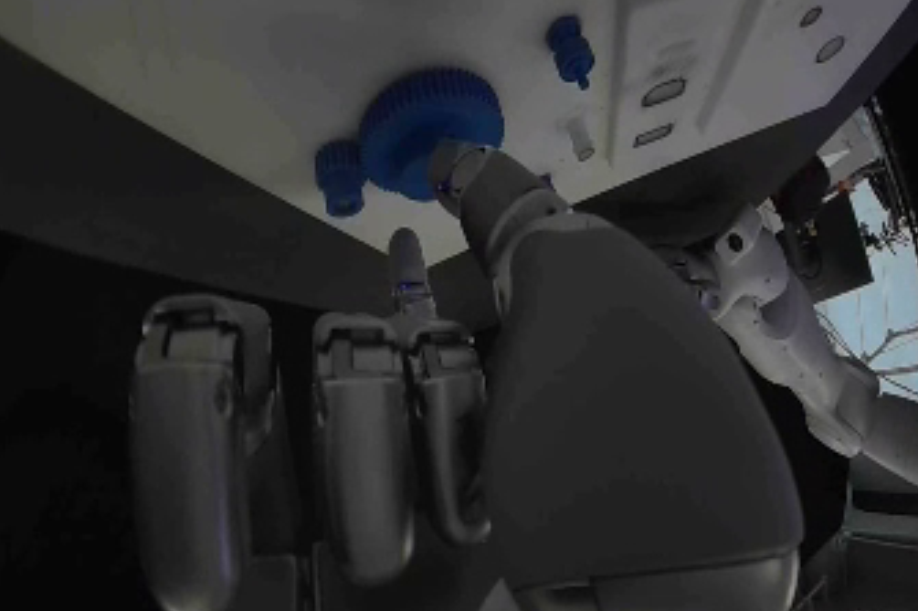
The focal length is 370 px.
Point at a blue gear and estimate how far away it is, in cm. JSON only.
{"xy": [401, 130], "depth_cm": 12.6}
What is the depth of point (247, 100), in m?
0.10
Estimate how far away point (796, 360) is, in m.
0.36
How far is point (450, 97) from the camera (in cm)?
12.4
